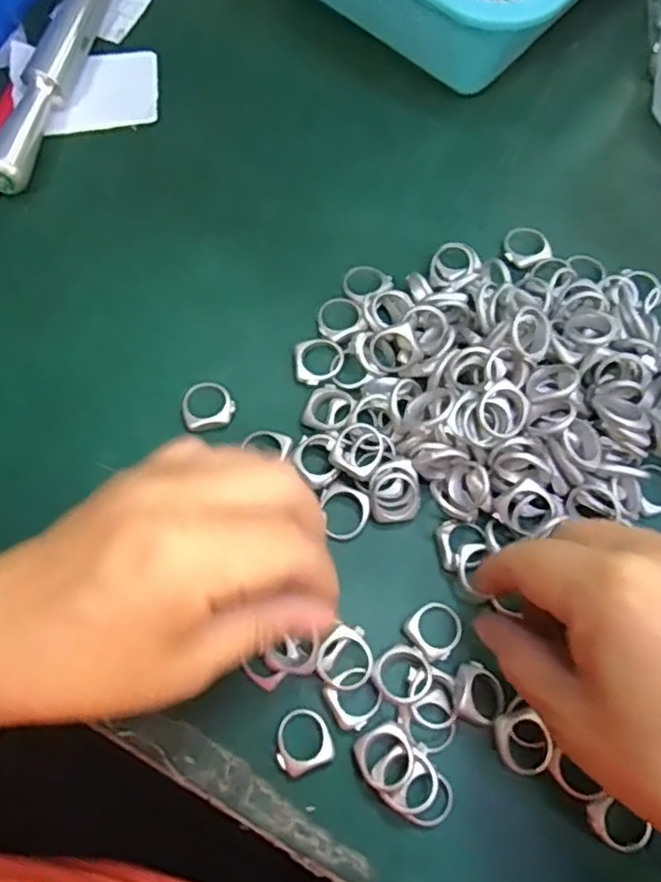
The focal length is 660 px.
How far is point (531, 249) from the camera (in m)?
0.327
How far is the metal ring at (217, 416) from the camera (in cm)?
29.8
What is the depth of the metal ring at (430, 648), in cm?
26.6
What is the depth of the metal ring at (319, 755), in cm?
25.3
